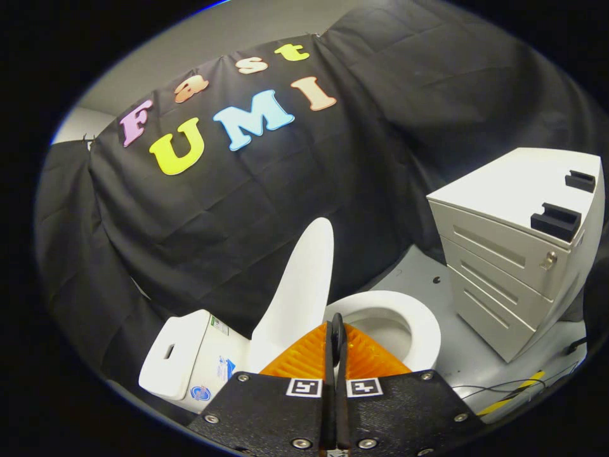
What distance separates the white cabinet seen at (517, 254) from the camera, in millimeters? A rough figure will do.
about 196 millimeters
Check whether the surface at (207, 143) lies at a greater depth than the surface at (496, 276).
yes
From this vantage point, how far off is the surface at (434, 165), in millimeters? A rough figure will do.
about 843 millimeters
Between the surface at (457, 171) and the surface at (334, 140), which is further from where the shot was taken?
the surface at (334, 140)
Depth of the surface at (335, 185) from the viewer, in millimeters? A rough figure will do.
about 1063 millimeters
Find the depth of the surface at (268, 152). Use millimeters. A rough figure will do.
about 972 millimeters
